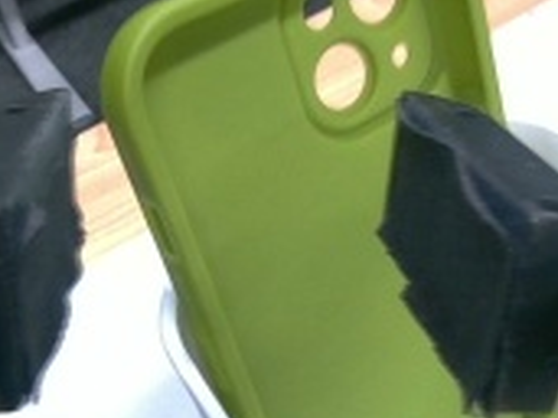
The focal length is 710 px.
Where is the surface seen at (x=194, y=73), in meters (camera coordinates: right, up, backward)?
(-0.015, 0.024, -0.121)

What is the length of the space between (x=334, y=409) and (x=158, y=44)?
3.42 inches

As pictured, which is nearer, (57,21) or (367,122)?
(367,122)

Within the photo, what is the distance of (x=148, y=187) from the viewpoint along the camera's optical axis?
0.381 ft

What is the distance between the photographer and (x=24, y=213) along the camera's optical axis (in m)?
0.08

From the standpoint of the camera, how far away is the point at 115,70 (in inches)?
4.16

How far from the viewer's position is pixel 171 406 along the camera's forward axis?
22.6 centimetres

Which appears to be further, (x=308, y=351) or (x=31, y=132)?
(x=308, y=351)

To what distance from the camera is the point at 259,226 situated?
136 millimetres

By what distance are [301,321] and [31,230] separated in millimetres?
77

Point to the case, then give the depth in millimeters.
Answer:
[279,275], 141 millimeters

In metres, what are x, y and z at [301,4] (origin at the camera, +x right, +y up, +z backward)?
(0.004, 0.038, -0.131)

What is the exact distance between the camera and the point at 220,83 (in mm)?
125

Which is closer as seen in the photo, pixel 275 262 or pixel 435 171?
pixel 435 171

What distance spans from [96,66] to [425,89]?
4.839 feet

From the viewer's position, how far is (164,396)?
22.9 cm

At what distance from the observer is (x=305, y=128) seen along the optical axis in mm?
136

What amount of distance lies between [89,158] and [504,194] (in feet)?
0.91
